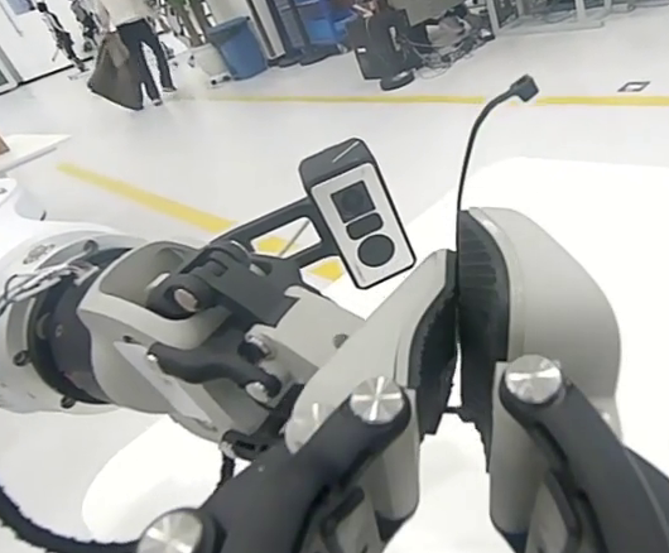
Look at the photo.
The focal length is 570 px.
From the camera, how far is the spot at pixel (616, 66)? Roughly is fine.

2.7m

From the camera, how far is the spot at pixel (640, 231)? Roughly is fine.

0.5m

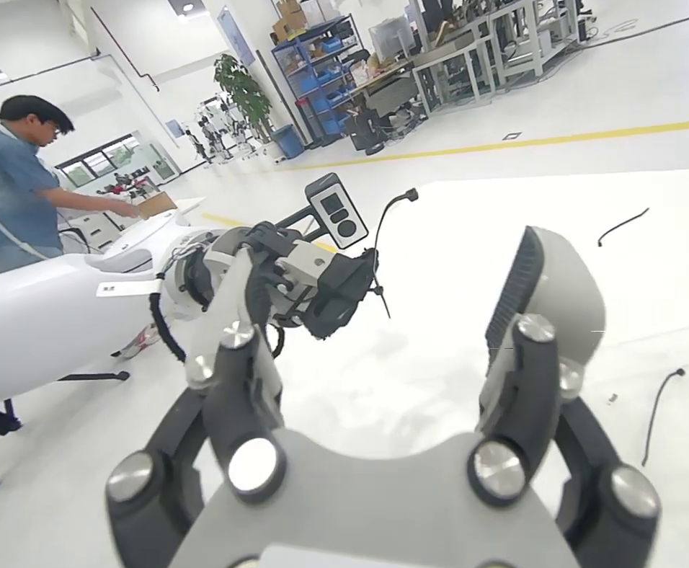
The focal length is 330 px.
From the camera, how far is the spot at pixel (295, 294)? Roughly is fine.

0.2m

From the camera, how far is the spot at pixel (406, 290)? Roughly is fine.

0.5m

